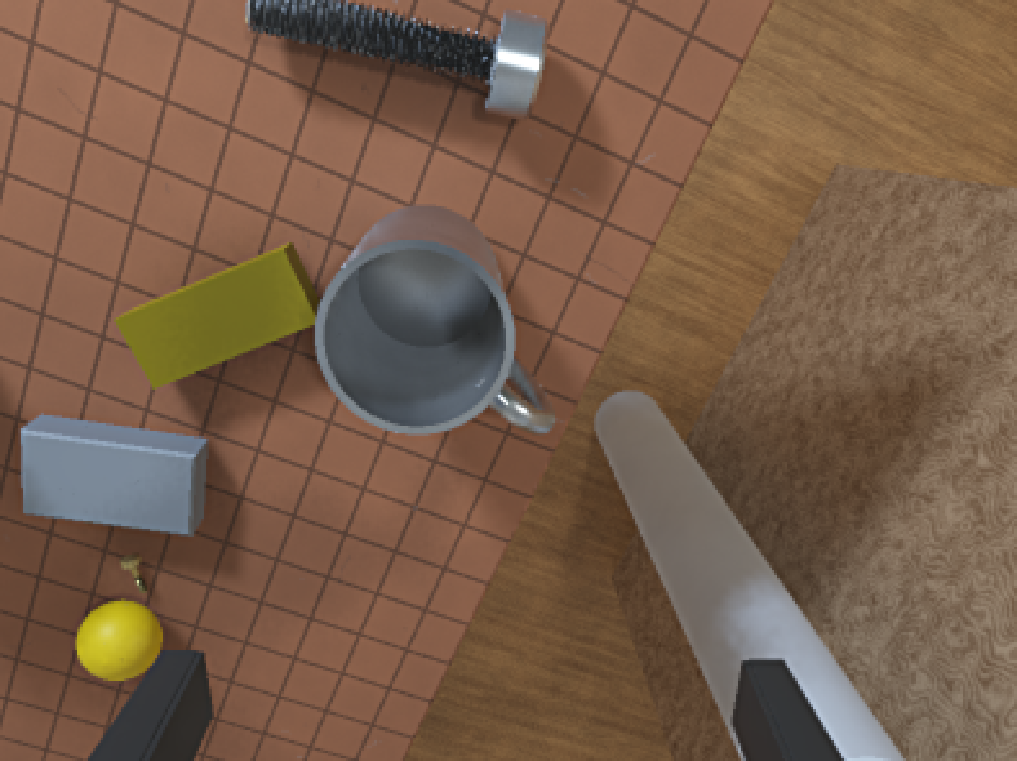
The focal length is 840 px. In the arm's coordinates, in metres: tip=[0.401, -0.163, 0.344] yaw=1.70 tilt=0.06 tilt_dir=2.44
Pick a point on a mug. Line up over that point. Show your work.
Mug: pixel (424, 328)
Where the gripper would land: (460, 314)
Offset right in the image: about -0.017 m
Offset up in the image: about -0.007 m
Image right, in the arm's axes = (cos(yaw), sin(yaw)) = (cos(1.70), sin(1.70)) = (-0.129, 0.992)
Image up, in the arm's axes = (-sin(yaw), cos(yaw)) = (-0.992, -0.129)
Move = offset right * image right + offset up * image up = -0.017 * (-0.129, 0.992) + (-0.007) * (-0.992, -0.129) = (0.009, -0.016) m
New position = tip + move = (0.401, -0.163) + (0.009, -0.016) = (0.410, -0.179) m
Distance to move = sqrt(0.009^2 + (-0.016)^2) = 0.018 m
Lined up before the move (within 0.02 m)? 0.018 < 0.02, so yes
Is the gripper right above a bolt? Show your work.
Bolt: pixel (409, 39)
Where the gripper would land: (460, 314)
Offset right in the image: about -0.021 m
Offset up in the image: about 0.112 m
Image right, in the arm's axes = (cos(yaw), sin(yaw)) = (cos(1.70), sin(1.70)) = (-0.129, 0.992)
Image up, in the arm's axes = (-sin(yaw), cos(yaw)) = (-0.992, -0.129)
Move = offset right * image right + offset up * image up = -0.021 * (-0.129, 0.992) + 0.112 * (-0.992, -0.129) = (-0.108, -0.035) m
New position = tip + move = (0.401, -0.163) + (-0.108, -0.035) = (0.293, -0.198) m
Distance to move = sqrt((-0.108)^2 + (-0.035)^2) = 0.114 m
Lined up (within 0.02 m)? 0.114 >= 0.02, so no
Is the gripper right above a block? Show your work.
Block: pixel (220, 316)
Where the gripper would land: (460, 314)
Offset right in the image: about -0.105 m
Offset up in the image: about 0.002 m
Image right, in the arm's axes = (cos(yaw), sin(yaw)) = (cos(1.70), sin(1.70)) = (-0.129, 0.992)
Image up, in the arm's axes = (-sin(yaw), cos(yaw)) = (-0.992, -0.129)
Move = offset right * image right + offset up * image up = -0.105 * (-0.129, 0.992) + 0.002 * (-0.992, -0.129) = (0.012, -0.104) m
New position = tip + move = (0.401, -0.163) + (0.012, -0.104) = (0.413, -0.267) m
Distance to move = sqrt(0.012^2 + (-0.104)^2) = 0.105 m
Lined up (within 0.02 m)? 0.105 >= 0.02, so no
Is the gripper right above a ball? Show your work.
Ball: pixel (120, 641)
Where the gripper would land: (460, 314)
Offset right in the image: about -0.165 m
Offset up in the image: about -0.154 m
Image right, in the arm's axes = (cos(yaw), sin(yaw)) = (cos(1.70), sin(1.70)) = (-0.129, 0.992)
Image up, in the arm's axes = (-sin(yaw), cos(yaw)) = (-0.992, -0.129)
Move = offset right * image right + offset up * image up = -0.165 * (-0.129, 0.992) + (-0.154) * (-0.992, -0.129) = (0.174, -0.144) m
New position = tip + move = (0.401, -0.163) + (0.174, -0.144) = (0.575, -0.307) m
Distance to move = sqrt(0.174^2 + (-0.144)^2) = 0.226 m
Lined up (within 0.02 m)? 0.226 >= 0.02, so no
